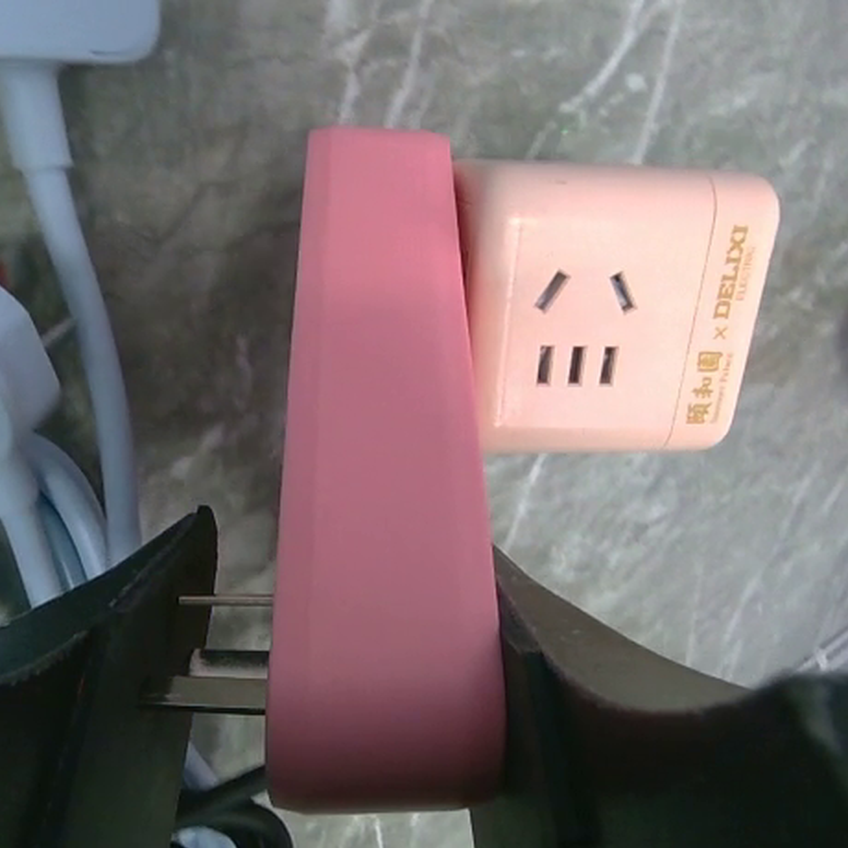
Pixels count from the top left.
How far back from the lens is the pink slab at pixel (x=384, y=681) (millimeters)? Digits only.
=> 91
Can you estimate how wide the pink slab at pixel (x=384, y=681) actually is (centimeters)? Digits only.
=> 3.0
